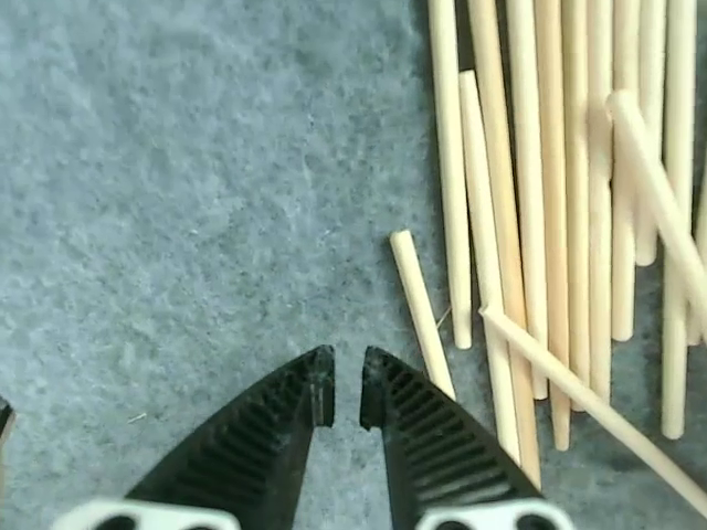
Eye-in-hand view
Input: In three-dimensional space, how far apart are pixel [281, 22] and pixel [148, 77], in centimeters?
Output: Around 3.4 centimeters.
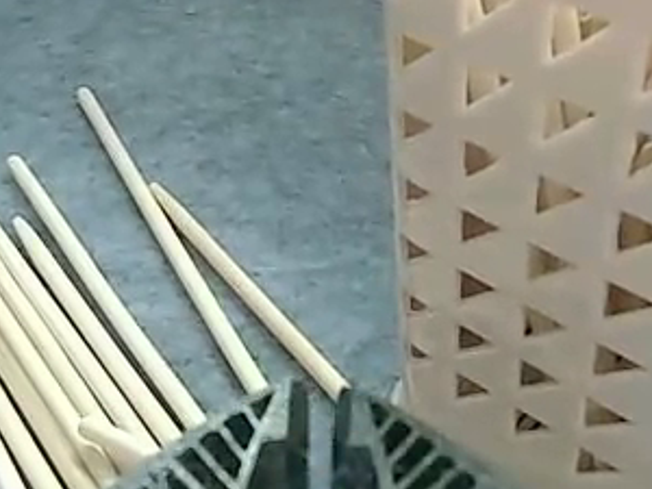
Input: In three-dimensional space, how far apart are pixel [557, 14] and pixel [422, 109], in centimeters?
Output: Around 3.5 centimeters.
